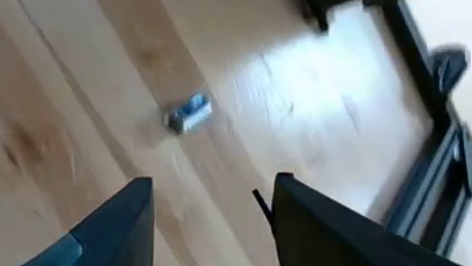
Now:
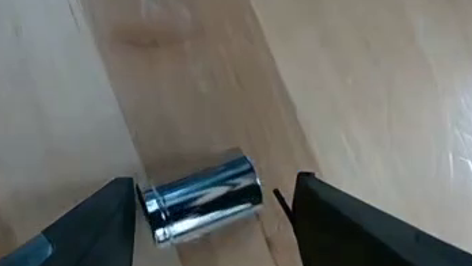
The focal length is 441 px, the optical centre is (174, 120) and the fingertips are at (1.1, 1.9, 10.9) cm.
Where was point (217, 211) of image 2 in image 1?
[203, 106]
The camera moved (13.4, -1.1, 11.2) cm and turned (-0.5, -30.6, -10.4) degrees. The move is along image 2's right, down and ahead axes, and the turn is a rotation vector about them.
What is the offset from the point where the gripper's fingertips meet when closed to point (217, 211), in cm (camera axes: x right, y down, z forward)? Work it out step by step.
In image 1: (203, 106)
Lens distortion: small
With the camera's turn undone = (203, 106) rotated by (0.5, 30.6, 10.4) degrees = (477, 130)
Shift in x = 477 - 217 = 260 px
Pixels from centre = 477 - 174 = 303 px
Depth = (focal length · move right - pixels from centre · move ahead) / shift = (441 · 13.4 - 303 · 11.2) / 260 = (5909.4 - 3393.6) / 260 = 2515.8 / 260 = 9.7 cm
Right of the camera = (x - centre x) · depth / focal length = (217 - 174) · 9.7 / 441 = 0.9 cm
Down from the camera = (y - centre y) · depth / focal length = (211 - 120) · 9.7 / 441 = 2.0 cm
Offset = (right, down, depth) - fingertips = (0.9, 2.0, 9.7) - (1.1, 1.9, 10.9) = (-0.2, 0.1, -1.2) cm
Between the fingers? yes
